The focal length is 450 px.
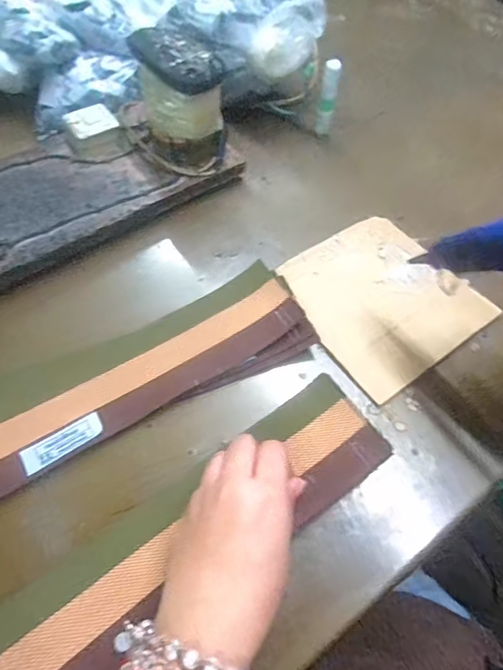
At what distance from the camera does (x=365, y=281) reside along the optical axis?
430 millimetres

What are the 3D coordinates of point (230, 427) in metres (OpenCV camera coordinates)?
(-0.017, 0.072, 0.353)

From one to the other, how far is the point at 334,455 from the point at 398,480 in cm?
5.7

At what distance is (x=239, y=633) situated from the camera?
22.0cm

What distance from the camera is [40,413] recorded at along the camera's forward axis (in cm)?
34.1

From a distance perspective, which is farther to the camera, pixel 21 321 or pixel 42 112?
pixel 42 112

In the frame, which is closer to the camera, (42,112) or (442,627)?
(442,627)

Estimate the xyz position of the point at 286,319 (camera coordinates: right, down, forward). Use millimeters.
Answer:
(30, -13, 385)

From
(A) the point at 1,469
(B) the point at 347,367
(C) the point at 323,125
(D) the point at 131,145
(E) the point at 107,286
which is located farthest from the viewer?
(C) the point at 323,125

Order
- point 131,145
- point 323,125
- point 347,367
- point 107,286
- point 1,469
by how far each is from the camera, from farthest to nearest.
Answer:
point 323,125, point 131,145, point 107,286, point 347,367, point 1,469

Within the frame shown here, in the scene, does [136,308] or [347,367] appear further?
[136,308]

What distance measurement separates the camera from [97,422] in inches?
13.58

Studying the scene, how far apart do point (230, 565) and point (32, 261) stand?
313 mm

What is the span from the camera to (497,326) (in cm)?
40.9

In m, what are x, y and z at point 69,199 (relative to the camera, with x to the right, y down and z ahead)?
(-0.176, -0.131, 0.439)

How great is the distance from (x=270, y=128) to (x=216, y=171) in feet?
0.468

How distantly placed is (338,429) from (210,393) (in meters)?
0.104

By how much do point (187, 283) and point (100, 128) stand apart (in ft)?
0.650

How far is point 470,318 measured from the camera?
0.402m

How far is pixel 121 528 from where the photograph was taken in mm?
320

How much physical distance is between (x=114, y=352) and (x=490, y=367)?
34.1cm

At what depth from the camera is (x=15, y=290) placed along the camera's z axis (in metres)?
0.400

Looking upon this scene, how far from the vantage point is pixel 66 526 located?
1.025 feet
